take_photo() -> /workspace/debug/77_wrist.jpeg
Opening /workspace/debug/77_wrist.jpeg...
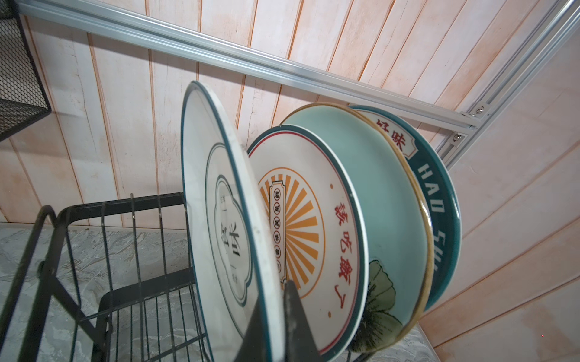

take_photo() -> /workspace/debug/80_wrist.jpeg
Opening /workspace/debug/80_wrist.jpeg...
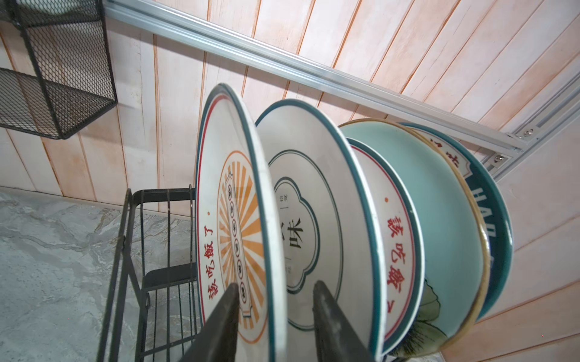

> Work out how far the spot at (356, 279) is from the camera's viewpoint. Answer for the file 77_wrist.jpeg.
Somewhere near 11.4 centimetres.
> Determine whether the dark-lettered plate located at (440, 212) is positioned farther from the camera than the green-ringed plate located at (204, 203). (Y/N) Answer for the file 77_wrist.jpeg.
N
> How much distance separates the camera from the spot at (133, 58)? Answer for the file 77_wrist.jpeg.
About 30.5 centimetres from the camera.
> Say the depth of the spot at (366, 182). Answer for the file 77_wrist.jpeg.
Estimated at 14.0 centimetres.
